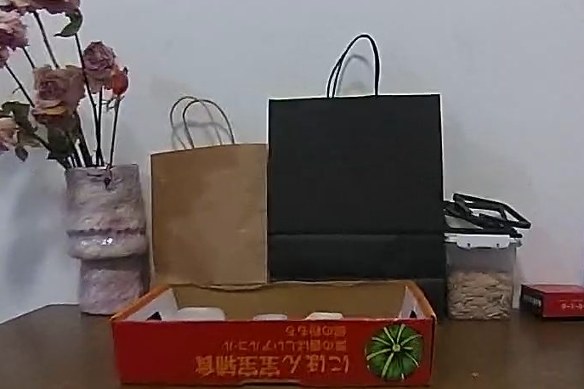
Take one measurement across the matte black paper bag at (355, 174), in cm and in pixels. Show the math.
True size: about 24.8 cm
Endpoints: (268, 174), (442, 174)
Size in pixels = 442 - 268 = 174 px
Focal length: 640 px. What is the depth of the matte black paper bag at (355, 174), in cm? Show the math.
Depth = focal length * true size / size in pixels = 640 * 24.8 / 174 = 91.2 cm
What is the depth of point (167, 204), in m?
1.01
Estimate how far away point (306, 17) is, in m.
0.95
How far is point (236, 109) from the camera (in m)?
1.00
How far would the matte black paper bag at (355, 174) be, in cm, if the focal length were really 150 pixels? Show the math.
Depth = focal length * true size / size in pixels = 150 * 24.8 / 174 = 21.4 cm
